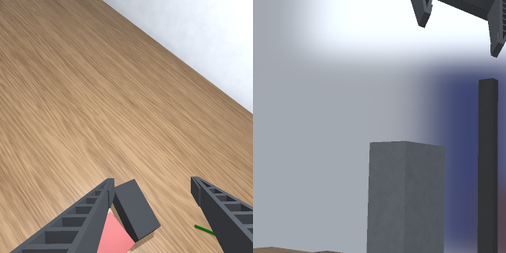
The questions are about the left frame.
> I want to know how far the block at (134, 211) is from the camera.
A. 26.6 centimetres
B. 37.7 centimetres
B.
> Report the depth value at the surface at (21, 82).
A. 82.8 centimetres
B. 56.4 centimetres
B.
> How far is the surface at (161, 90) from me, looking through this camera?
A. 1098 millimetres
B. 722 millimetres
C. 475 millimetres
B.
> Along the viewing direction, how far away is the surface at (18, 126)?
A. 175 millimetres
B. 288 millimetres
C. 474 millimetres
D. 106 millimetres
C.
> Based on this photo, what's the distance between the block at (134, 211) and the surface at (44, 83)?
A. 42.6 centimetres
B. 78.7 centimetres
A.
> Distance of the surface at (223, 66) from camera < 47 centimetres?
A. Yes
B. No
B.
